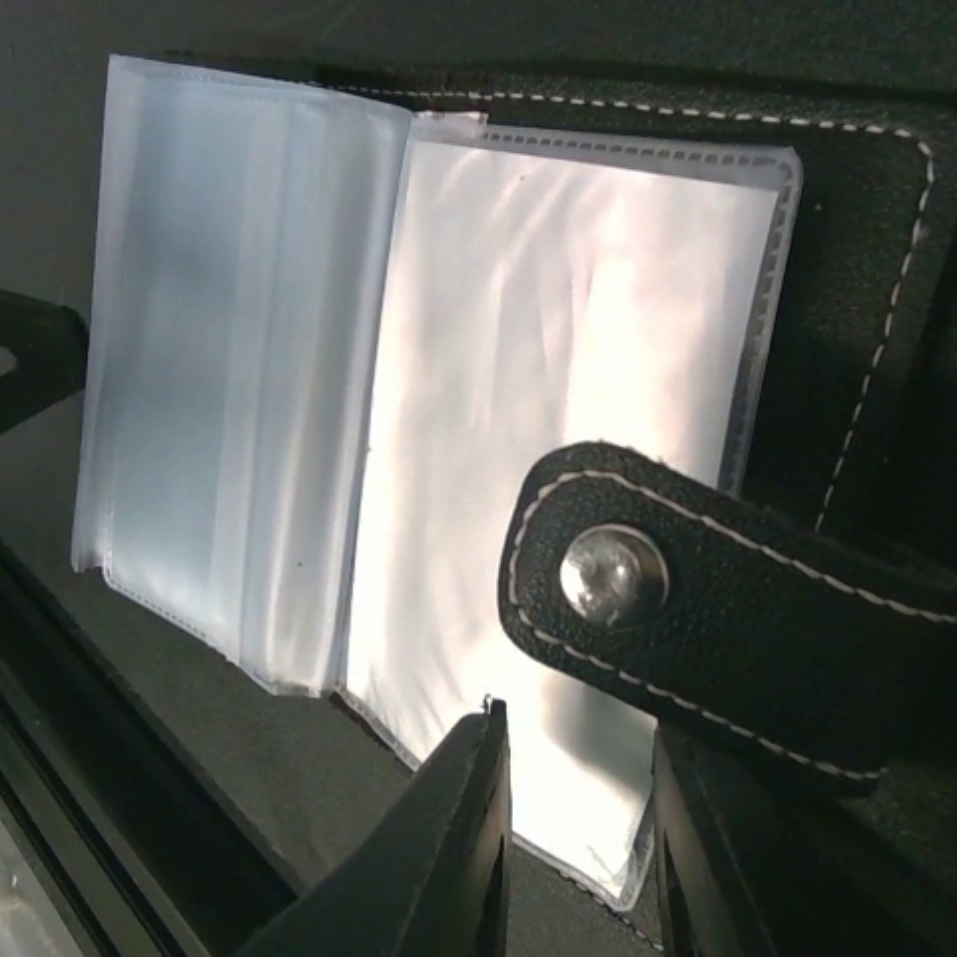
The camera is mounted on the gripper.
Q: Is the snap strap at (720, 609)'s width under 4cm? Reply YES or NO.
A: YES.
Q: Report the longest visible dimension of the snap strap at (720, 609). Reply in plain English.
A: I'd guess 3.7cm.
